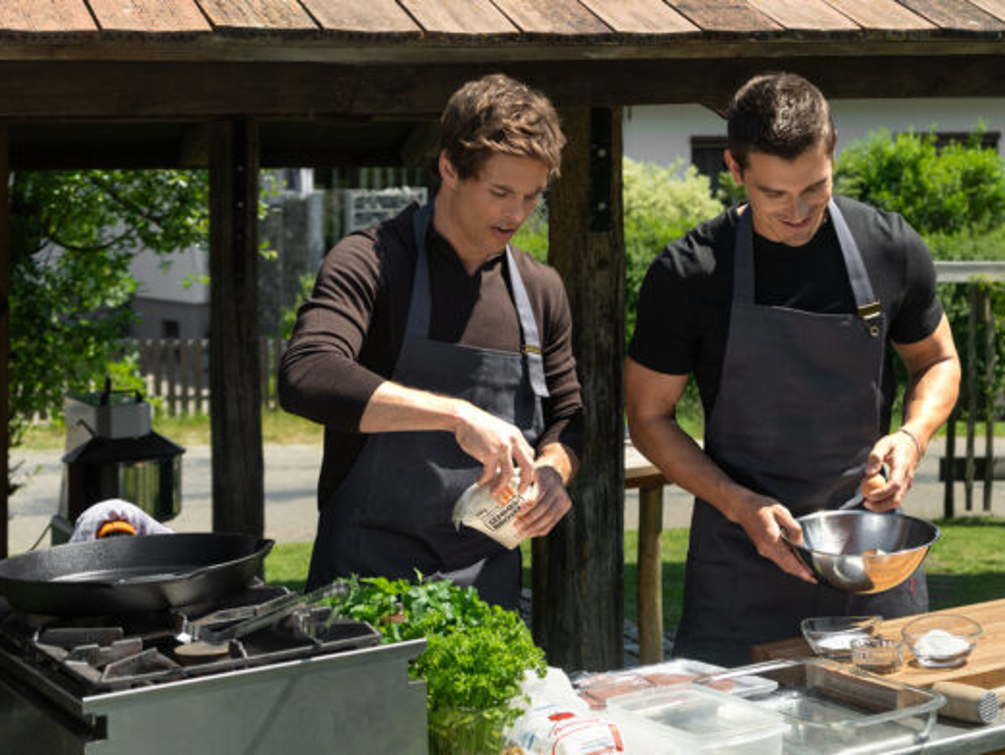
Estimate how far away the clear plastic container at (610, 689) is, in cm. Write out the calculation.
Endpoints: (581, 698), (646, 676)
Physical size ~ 11.0 cm
Apparent size = sqrt((646 - 581)**2 + (698 - 676)**2) = 69 px
Focal length ~ 1470 px
Depth = focal length * physical size / apparent size = 1470 * 11.0 / 69 = 234.3 cm
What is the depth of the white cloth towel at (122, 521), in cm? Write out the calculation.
Endpoints: (69, 541), (173, 532)
Physical size ~ 23.6 cm
Apparent size = sqrt((173 - 69)**2 + (541 - 532)**2) = 104 px
Depth = focal length * physical size / apparent size = 1470 * 23.6 / 104 = 333.6 cm
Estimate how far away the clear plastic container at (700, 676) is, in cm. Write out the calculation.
Endpoints: (625, 670), (779, 688)
Physical size ~ 25.3 cm
Apparent size = sqrt((779 - 625)**2 + (688 - 670)**2) = 155 px
Depth = focal length * physical size / apparent size = 1470 * 25.3 / 155 = 239.9 cm
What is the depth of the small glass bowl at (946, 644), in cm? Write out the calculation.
Endpoints: (901, 632), (981, 632)
Physical size ~ 13.7 cm
Apparent size = 981 - 901 = 80 px
Depth = focal length * physical size / apparent size = 1470 * 13.7 / 80 = 251.7 cm
